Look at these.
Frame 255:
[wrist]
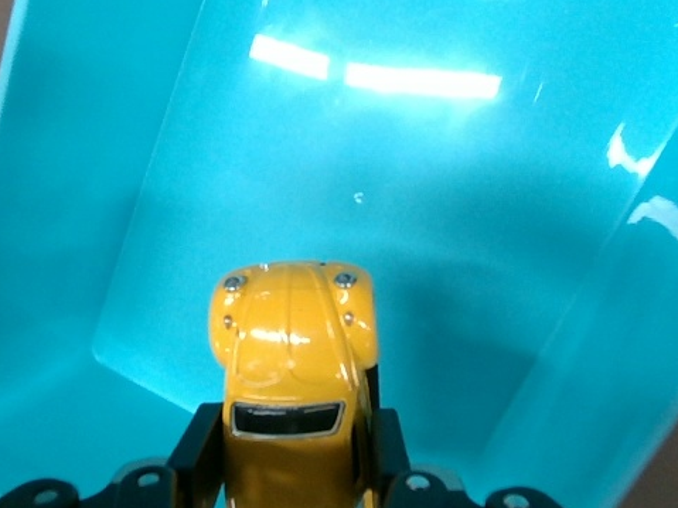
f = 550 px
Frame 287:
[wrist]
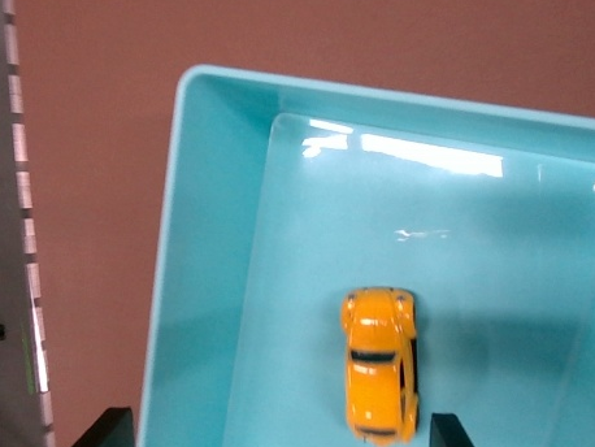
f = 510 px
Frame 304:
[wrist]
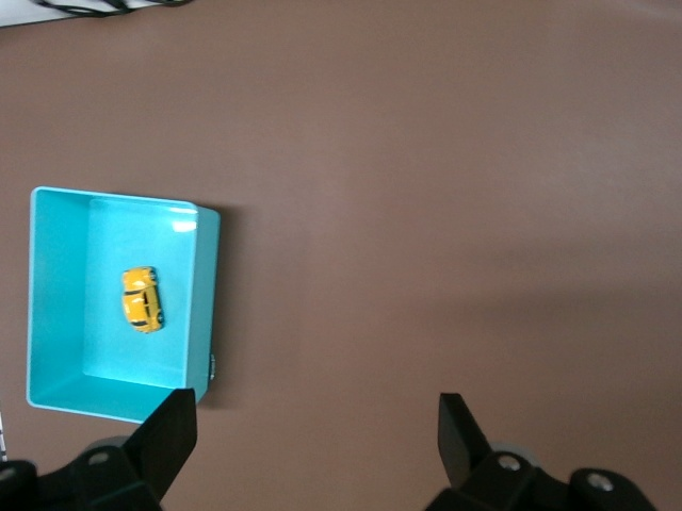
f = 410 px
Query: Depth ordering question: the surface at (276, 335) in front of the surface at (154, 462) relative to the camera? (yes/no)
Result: no
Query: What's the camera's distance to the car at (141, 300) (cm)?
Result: about 64.6cm
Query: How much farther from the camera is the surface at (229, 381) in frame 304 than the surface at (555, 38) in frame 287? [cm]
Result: 38.4cm
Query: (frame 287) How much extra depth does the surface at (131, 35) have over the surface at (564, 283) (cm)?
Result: about 8.8cm
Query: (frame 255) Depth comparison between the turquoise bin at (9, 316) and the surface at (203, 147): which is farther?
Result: the surface at (203, 147)
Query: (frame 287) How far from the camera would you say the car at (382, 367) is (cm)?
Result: about 29.8cm
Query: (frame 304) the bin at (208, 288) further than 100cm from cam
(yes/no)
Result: no
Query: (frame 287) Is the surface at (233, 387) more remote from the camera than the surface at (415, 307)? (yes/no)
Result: yes
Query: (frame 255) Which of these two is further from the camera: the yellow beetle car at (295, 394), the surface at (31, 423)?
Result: the surface at (31, 423)
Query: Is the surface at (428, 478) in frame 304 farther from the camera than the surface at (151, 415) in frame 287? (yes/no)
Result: yes
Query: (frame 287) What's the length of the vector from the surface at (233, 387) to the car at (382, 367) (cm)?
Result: about 13.1cm
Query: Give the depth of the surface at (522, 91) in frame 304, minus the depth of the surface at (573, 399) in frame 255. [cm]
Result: 36.2cm
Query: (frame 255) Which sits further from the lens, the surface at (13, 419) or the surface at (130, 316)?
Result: the surface at (130, 316)
